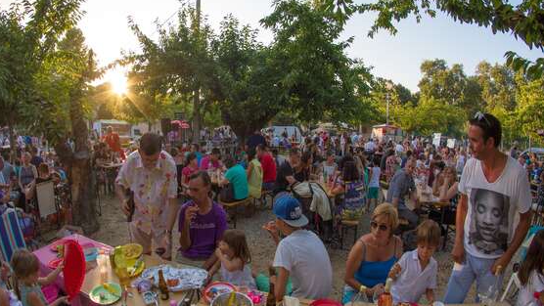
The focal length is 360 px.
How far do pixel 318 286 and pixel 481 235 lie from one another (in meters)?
1.49

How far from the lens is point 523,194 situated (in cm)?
304

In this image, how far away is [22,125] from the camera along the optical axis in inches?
255

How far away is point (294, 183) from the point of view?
7562 mm

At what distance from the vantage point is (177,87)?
13.9 meters

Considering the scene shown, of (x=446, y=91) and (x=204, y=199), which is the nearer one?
(x=204, y=199)

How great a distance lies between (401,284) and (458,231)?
29.2 inches

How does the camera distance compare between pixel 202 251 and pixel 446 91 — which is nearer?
pixel 202 251

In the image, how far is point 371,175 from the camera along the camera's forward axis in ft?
31.2

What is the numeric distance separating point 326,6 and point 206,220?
262 cm

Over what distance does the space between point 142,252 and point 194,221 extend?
2.18ft

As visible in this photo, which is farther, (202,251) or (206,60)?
(206,60)

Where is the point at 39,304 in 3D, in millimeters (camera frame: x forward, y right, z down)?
(3068, -2027, 1323)

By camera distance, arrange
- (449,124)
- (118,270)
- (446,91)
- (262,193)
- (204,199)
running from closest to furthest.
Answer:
(118,270)
(204,199)
(262,193)
(449,124)
(446,91)

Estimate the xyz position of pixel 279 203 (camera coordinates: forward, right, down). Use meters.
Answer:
(3.10, 0.06, 0.44)

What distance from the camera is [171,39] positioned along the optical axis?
13.2m

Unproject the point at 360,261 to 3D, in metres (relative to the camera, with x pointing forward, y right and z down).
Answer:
(3.32, 0.81, 0.99)

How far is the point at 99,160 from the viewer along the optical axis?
37.7ft

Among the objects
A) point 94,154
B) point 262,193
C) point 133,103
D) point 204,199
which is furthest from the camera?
point 133,103

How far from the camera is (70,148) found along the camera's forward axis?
22.4 ft

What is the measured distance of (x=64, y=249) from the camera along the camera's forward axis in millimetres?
3735

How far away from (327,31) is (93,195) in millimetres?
9060

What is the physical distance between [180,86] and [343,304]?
12.0 meters
